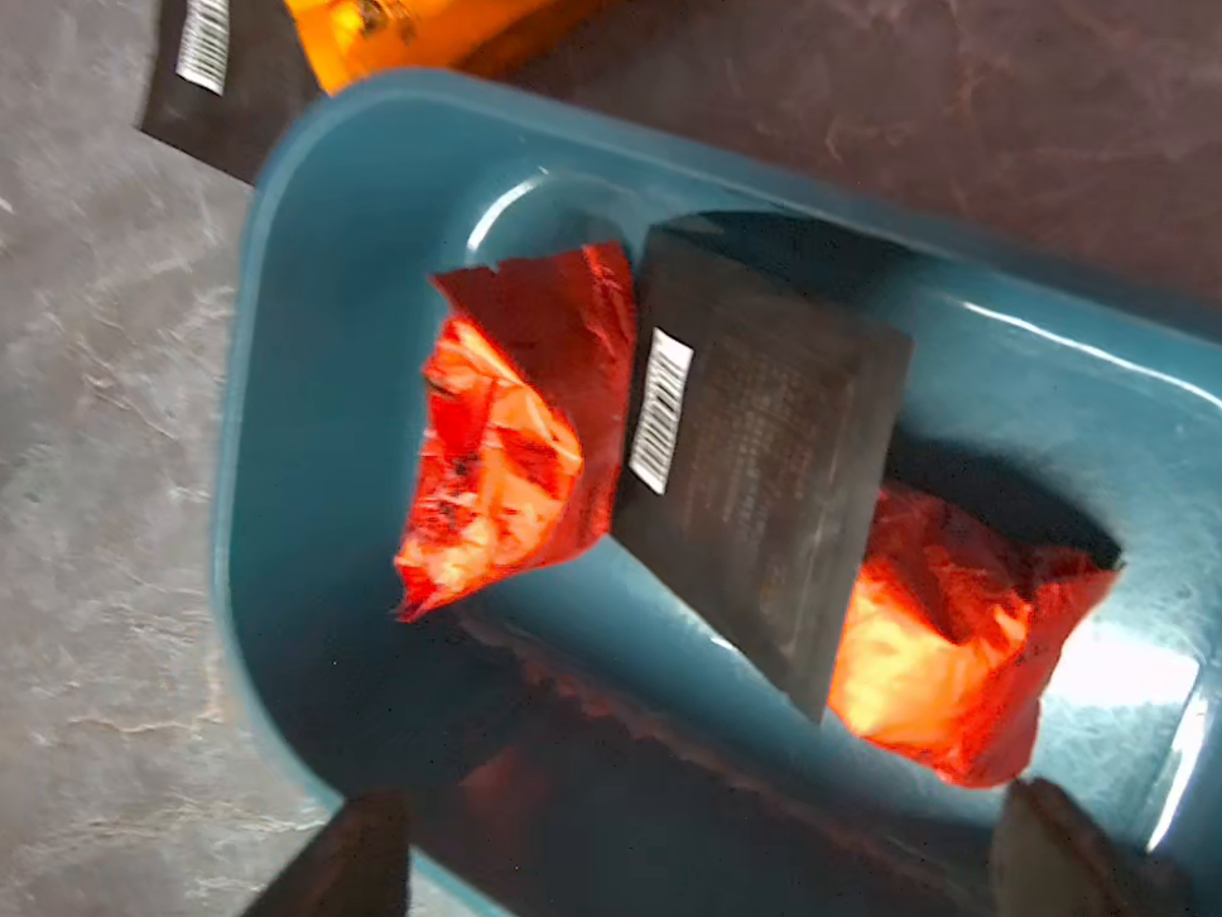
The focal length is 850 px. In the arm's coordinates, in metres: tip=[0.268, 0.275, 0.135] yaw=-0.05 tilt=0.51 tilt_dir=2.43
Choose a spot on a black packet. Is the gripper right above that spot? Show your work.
Black packet: at (770, 379)
Where the gripper would land: (856, 580)
Gap right in the picture ≈ -0.022 m
Gap up in the picture ≈ 0.034 m
Picture right, in the arm's axes = (cos(yaw), sin(yaw)) = (cos(-0.05), sin(-0.05)) = (0.999, -0.050)
Picture up, in the arm's axes = (-sin(yaw), cos(yaw)) = (0.050, 0.999)
Move = gap right × picture right + gap up × picture up = -0.022 × (0.999, -0.050) + 0.034 × (0.050, 0.999) = (-0.020, 0.035) m
New position = tip + move = (0.268, 0.275) + (-0.020, 0.035) = (0.248, 0.310) m
Distance to move = √((-0.020)² + 0.035²) = 0.040 m
Lined up (within 0.02 m)? 0.040 ≥ 0.02, so no
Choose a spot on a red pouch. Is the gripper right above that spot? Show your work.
Red pouch: at (527, 374)
Where the gripper would land: (856, 580)
Gap right in the picture ≈ -0.072 m
Gap up in the picture ≈ 0.032 m
Picture right, in the arm's axes = (cos(yaw), sin(yaw)) = (cos(-0.05), sin(-0.05)) = (0.999, -0.050)
Picture up, in the arm's axes = (-sin(yaw), cos(yaw)) = (0.050, 0.999)
Move = gap right × picture right + gap up × picture up = -0.072 × (0.999, -0.050) + 0.032 × (0.050, 0.999) = (-0.070, 0.036) m
New position = tip + move = (0.268, 0.275) + (-0.070, 0.036) = (0.198, 0.311) m
Distance to move = √((-0.070)² + 0.036²) = 0.079 m
Lined up (within 0.02 m)? 0.079 ≥ 0.02, so no
